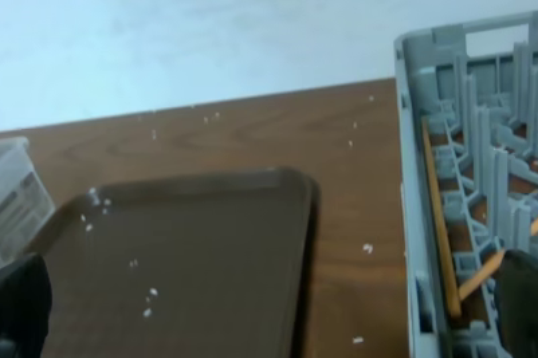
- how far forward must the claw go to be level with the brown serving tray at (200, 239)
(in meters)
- ~0.263 meters.
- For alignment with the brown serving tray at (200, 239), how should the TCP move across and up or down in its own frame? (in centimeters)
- Left 7.3 centimeters / down 19.4 centimeters.
